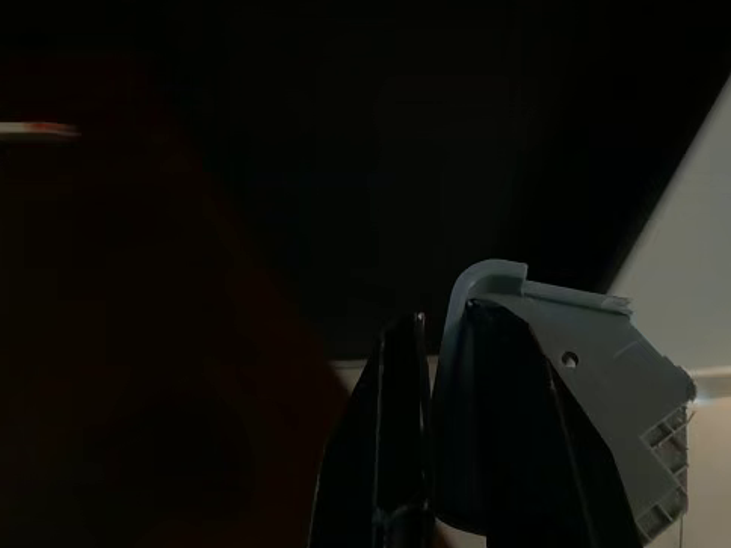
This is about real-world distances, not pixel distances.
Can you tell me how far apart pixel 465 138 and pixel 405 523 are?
79.4 cm

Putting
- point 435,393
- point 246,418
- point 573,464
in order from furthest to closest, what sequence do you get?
point 246,418
point 435,393
point 573,464

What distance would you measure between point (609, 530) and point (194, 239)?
0.325 meters

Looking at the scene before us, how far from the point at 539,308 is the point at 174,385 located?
0.208 meters

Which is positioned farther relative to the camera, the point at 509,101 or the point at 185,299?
the point at 509,101

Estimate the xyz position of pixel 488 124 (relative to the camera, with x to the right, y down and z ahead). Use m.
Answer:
(0.168, -0.205, 0.813)

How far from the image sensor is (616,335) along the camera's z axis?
0.117 meters

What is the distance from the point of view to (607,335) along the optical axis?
0.382 ft

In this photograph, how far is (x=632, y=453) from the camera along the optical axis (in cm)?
10.3

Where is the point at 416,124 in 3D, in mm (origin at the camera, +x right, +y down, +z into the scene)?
(68, -199, 795)

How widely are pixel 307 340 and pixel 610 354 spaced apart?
0.705 feet

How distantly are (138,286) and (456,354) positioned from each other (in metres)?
0.258

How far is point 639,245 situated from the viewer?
0.913 m

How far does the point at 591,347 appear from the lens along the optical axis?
11.4cm

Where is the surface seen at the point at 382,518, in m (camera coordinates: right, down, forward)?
(0.002, 0.027, 0.069)

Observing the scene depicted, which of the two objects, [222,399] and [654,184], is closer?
[222,399]

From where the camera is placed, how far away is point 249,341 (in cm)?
30.8

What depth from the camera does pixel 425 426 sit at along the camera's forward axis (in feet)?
0.264

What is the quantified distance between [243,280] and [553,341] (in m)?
0.251

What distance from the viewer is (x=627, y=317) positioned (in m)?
0.120

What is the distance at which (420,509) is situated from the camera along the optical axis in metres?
0.071

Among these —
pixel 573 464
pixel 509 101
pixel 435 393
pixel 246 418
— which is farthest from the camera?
pixel 509 101

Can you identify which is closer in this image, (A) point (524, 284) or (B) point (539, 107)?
(A) point (524, 284)
